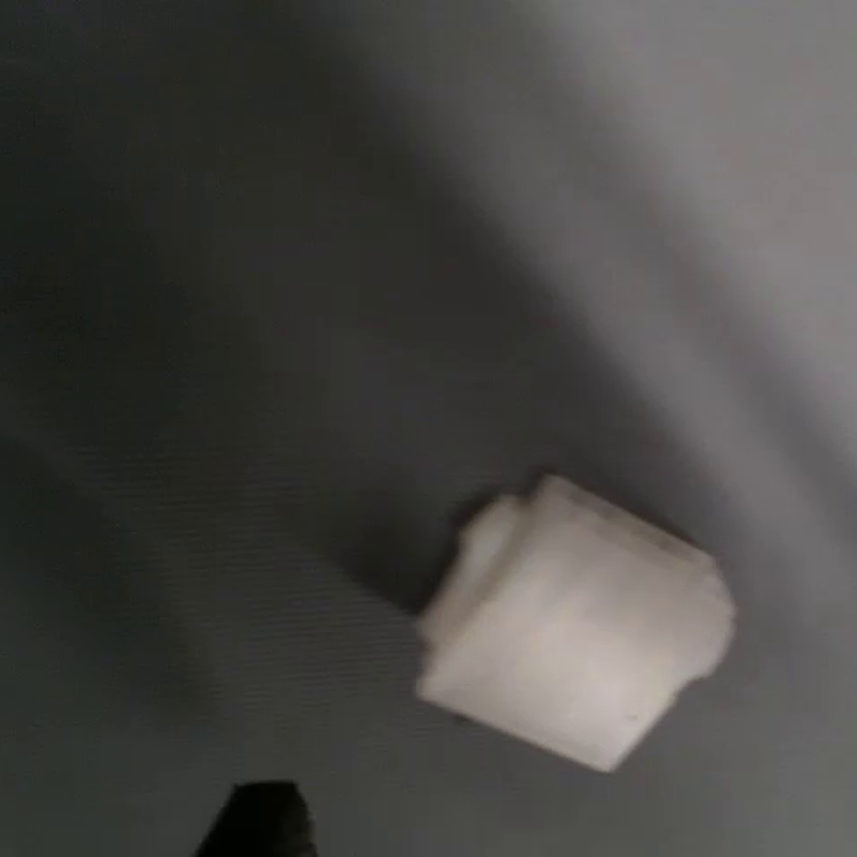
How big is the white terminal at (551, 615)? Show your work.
Physical size ≈ 3.0 cm
Edges: (452, 569), (689, 681)
Apparent size = sqrt((689 - 452)^2 + (681 - 569)^2) = 262 px
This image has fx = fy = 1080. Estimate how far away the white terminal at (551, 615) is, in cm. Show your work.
Distance = focal length * physical size / apparent size = 1080 * 3.0 / 262 = 12.4 cm
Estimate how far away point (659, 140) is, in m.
0.105
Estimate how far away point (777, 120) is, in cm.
10.6
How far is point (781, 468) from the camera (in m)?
0.125
